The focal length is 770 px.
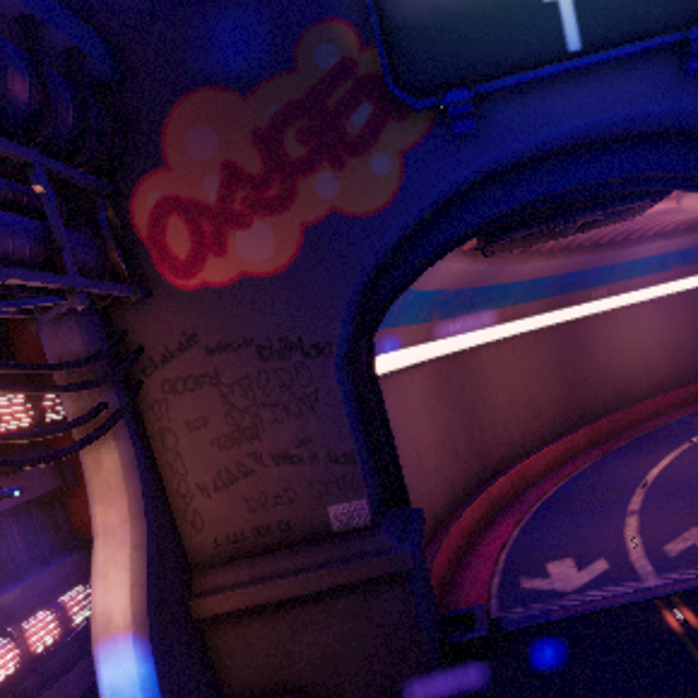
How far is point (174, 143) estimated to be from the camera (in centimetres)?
1818

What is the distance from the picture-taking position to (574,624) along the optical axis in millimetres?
19866

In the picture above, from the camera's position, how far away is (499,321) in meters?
40.0

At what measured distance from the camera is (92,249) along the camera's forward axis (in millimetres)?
16719

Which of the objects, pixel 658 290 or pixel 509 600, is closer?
pixel 509 600

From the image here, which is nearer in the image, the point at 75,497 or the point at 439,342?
the point at 75,497

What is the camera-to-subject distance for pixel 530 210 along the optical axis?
71.0ft

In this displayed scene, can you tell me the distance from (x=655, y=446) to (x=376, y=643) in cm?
2843

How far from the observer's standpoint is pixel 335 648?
17.4 metres

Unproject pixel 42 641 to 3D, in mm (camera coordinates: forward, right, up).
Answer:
(16469, -6381, -6263)

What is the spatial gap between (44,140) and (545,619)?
1649 centimetres

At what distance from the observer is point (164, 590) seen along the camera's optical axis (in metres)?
16.7

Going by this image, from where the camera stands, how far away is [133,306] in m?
18.4

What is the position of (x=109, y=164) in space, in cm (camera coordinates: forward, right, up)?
(1797, -485, 364)

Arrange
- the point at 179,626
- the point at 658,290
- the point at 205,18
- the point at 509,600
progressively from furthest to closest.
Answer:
1. the point at 658,290
2. the point at 509,600
3. the point at 205,18
4. the point at 179,626

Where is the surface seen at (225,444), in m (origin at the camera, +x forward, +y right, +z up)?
(18.16, -2.75, -2.32)

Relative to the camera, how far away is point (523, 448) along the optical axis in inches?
1585

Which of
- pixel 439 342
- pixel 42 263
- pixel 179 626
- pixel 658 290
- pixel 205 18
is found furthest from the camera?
pixel 658 290

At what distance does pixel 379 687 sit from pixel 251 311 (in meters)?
9.16

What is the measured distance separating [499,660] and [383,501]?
5.24 metres

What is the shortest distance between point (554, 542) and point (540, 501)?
720 centimetres

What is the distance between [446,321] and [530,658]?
718 inches

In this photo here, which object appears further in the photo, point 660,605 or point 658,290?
point 658,290
